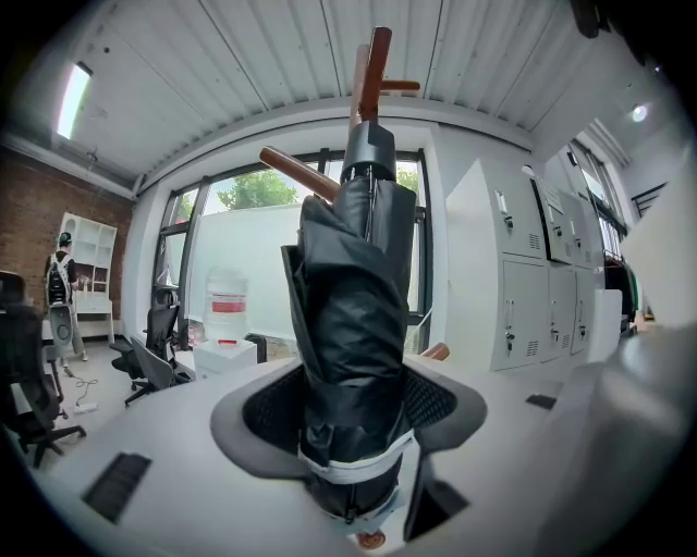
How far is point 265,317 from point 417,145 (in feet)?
6.83

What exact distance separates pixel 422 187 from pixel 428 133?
19.19 inches

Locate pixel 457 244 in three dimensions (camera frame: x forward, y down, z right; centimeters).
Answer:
(78.8, -18.9, 58.7)

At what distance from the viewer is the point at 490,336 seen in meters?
0.48

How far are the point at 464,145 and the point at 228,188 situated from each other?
96.25 inches

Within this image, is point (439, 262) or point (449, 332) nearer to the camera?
point (449, 332)

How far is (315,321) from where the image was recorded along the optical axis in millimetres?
89

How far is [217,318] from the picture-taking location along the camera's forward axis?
2.468ft

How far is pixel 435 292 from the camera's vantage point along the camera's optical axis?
42.87 inches

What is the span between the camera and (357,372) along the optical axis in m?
0.08

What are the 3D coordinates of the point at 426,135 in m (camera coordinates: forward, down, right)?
(1.063, -1.231, 0.657)

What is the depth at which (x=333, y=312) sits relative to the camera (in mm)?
85

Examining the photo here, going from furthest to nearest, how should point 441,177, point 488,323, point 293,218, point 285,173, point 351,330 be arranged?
1. point 293,218
2. point 441,177
3. point 488,323
4. point 285,173
5. point 351,330

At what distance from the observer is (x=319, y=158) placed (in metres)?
1.34

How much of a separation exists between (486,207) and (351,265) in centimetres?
77.1

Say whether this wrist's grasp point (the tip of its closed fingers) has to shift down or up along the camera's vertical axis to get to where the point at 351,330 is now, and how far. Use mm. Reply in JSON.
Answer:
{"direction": "up", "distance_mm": 27}

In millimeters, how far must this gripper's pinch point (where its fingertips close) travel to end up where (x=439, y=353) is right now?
83

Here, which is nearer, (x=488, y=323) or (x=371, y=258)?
(x=371, y=258)

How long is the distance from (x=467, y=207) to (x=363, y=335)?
0.91 m

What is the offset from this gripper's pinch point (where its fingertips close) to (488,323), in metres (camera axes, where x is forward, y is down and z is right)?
(0.400, 0.118, 0.525)

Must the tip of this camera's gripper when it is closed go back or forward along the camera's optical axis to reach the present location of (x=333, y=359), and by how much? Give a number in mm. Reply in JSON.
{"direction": "back", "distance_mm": 28}

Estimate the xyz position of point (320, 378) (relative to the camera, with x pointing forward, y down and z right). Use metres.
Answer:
(0.084, 0.056, -0.016)

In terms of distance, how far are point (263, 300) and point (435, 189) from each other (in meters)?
1.68

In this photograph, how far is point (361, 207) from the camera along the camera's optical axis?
92 mm

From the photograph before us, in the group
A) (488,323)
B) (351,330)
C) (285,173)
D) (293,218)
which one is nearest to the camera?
(351,330)

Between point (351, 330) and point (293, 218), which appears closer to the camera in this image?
point (351, 330)

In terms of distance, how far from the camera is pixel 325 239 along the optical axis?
8.6 cm
